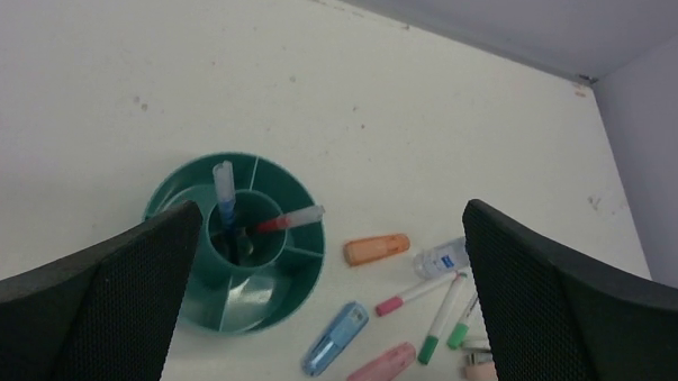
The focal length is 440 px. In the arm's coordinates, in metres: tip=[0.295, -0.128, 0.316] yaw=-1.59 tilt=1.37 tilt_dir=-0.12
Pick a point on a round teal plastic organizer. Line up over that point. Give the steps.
Round teal plastic organizer: pixel (229, 298)
Spot straight below the gripper: (193, 335)
Gap right in the image ≈ 0.026 m
Gap up in the image ≈ 0.033 m
Image right, in the arm's axes = (cos(yaw), sin(yaw)) = (cos(-1.59), sin(-1.59)) = (-0.019, -1.000)
Image up, in the arm's axes = (-sin(yaw), cos(yaw)) = (1.000, -0.019)
Move = gap right × image right + gap up × image up = 0.026 × (-0.019, -1.000) + 0.033 × (1.000, -0.019) = (0.033, -0.027) m
Goal = tip + move = (0.295, -0.128) + (0.033, -0.027) = (0.328, -0.155) m
Length of the move = √(0.033² + (-0.027)²) = 0.043 m
Already lined up (within 0.02 m)? 0.043 ≥ 0.02, so no
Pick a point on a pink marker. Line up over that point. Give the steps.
Pink marker: pixel (380, 371)
Spot straight below the gripper: (193, 335)
Gap right in the image ≈ 0.186 m
Gap up in the image ≈ -0.026 m
Image right, in the arm's axes = (cos(yaw), sin(yaw)) = (cos(-1.59), sin(-1.59)) = (-0.019, -1.000)
Image up, in the arm's axes = (-sin(yaw), cos(yaw)) = (1.000, -0.019)
Move = gap right × image right + gap up × image up = 0.186 × (-0.019, -1.000) + (-0.026) × (1.000, -0.019) = (-0.030, -0.186) m
Goal = tip + move = (0.295, -0.128) + (-0.030, -0.186) = (0.265, -0.314) m
Length of the move = √((-0.030)² + (-0.186)²) = 0.188 m
Already lined up (within 0.02 m)? 0.188 ≥ 0.02, so no
